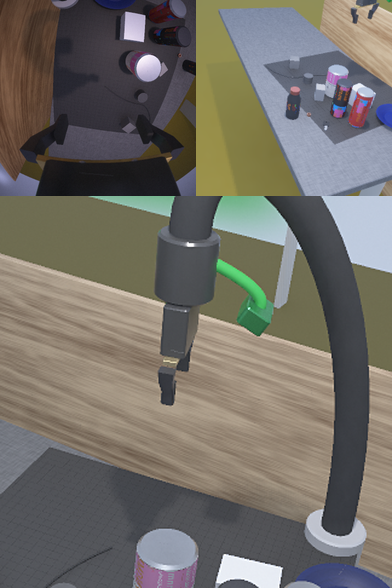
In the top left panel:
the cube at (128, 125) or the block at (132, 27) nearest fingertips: the block
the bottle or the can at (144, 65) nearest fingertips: the can
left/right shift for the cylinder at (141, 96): right: 15 cm
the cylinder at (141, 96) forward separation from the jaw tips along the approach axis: 23 cm
